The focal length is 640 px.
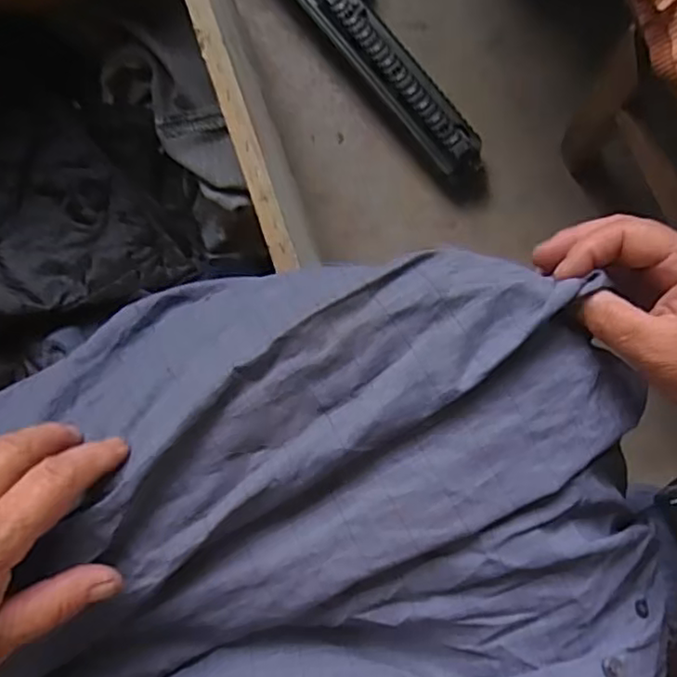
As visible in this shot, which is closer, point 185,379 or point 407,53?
point 185,379

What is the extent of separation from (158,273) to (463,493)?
1.487ft

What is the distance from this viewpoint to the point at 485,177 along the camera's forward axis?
74.8 cm

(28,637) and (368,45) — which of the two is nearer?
(28,637)

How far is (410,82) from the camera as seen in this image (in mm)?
718

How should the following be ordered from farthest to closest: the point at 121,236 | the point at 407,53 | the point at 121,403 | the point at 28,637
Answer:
the point at 407,53 > the point at 121,236 > the point at 121,403 > the point at 28,637

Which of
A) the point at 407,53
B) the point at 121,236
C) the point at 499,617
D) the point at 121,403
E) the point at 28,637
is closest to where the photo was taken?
the point at 28,637

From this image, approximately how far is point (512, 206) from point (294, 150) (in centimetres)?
26.6

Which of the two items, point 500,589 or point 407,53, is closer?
point 500,589

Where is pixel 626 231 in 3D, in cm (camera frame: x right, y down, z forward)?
(13.8, -5.1, 29.7)

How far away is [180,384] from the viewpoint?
32.4 centimetres

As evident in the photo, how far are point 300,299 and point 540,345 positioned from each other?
4.84 inches

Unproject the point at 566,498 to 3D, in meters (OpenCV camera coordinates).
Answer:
(0.115, 0.081, 0.310)

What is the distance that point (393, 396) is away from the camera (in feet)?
0.971

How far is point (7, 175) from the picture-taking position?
684mm

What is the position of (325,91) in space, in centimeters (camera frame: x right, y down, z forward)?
(-1.3, -29.5, 77.9)

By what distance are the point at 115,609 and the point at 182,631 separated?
38 millimetres

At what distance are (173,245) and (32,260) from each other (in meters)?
0.137

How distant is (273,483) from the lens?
0.300m

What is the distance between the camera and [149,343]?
0.362m

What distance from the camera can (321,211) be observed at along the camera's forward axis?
77.4 cm

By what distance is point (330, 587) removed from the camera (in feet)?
1.014

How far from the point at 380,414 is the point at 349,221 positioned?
0.507 m
